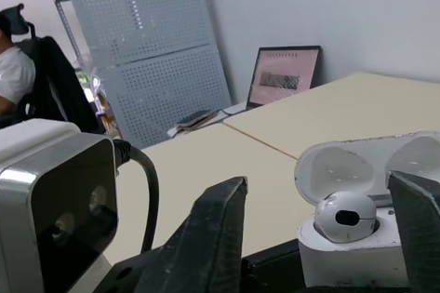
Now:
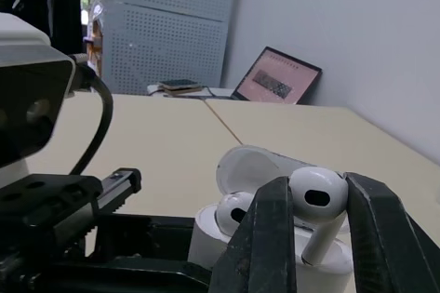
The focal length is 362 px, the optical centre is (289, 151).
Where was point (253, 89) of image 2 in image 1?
[264, 93]
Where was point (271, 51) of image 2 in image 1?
[265, 50]
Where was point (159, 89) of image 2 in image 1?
[179, 130]
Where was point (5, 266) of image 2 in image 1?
moved
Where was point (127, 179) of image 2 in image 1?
moved
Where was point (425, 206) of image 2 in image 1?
out of view
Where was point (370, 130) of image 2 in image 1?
[393, 83]
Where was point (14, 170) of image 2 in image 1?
moved
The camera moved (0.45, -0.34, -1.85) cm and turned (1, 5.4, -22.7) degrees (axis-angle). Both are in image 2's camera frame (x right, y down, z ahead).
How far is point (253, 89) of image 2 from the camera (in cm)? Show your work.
Match in image 1: (264, 93)
Lens distortion: small
With the camera's turn undone = (264, 93) rotated by (-1, -5.4, 22.7) degrees = (254, 87)
Parallax in y = 87 - 89 = -2 px, too small to triangulate
Depth by eye ≈ 126.7 cm
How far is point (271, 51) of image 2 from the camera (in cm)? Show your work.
Match in image 1: (265, 50)
Lens distortion: small
With the camera's turn undone = (265, 50) rotated by (-1, -5.4, 22.7) degrees = (271, 48)
Parallax in y = 48 - 51 = -3 px, too small to triangulate
Depth by eye ≈ 129.1 cm
